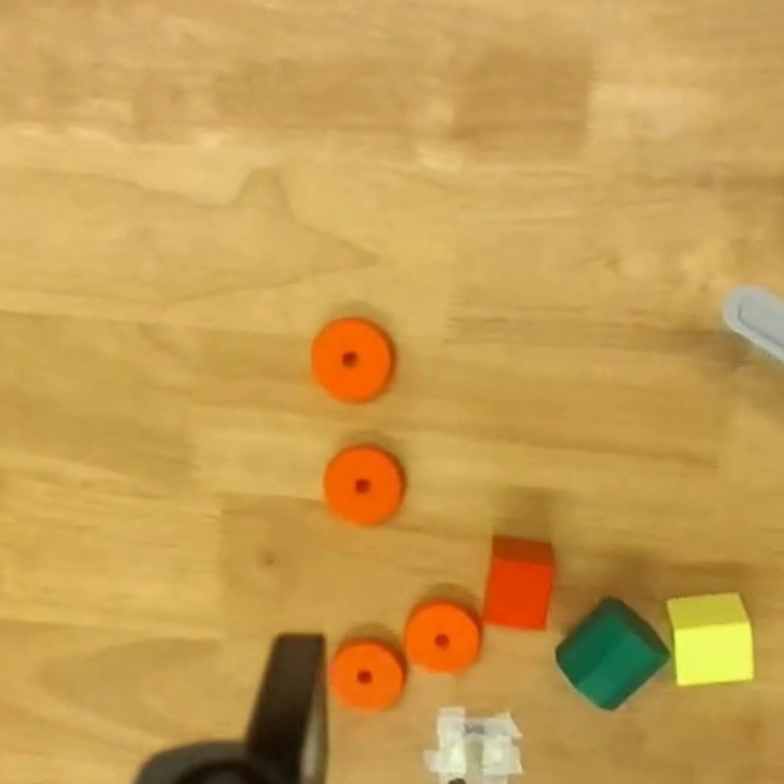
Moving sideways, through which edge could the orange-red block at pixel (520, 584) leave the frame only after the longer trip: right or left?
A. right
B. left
B
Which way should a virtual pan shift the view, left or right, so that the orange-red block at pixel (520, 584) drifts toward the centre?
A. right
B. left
A
